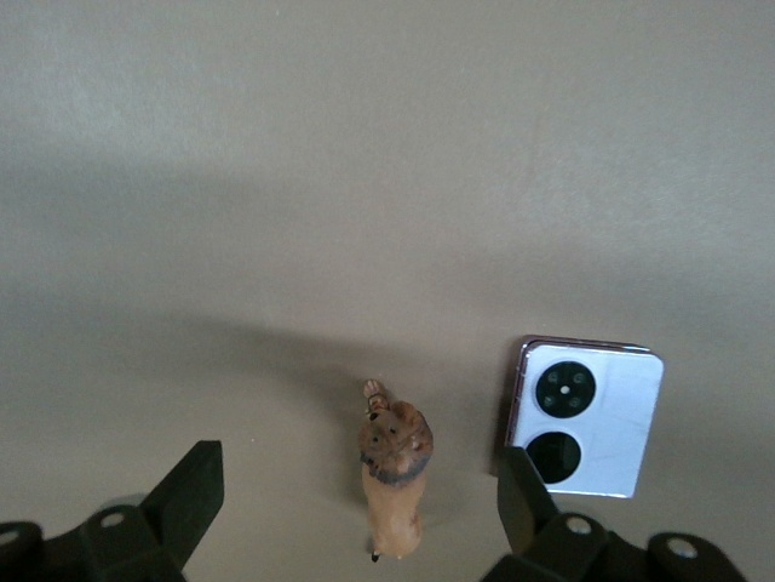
Operator: In the wrist-mounted camera's picture, how far above or below the tool's aim does the phone near x=585, y=393 appear, in mm?
Robot: In the eye-in-hand camera, the up/down gap between the gripper's aim and the phone near x=585, y=393 is 5 millimeters up.
Operator: Find the distance between the phone near x=585, y=393 and the camera. (in mm)
Robot: From the lens, the phone near x=585, y=393 is about 242 millimeters away.
Operator: Right or left: which way to slide the gripper toward the phone near x=585, y=393?
Robot: To bring the tool in line with the phone near x=585, y=393, nudge it right.
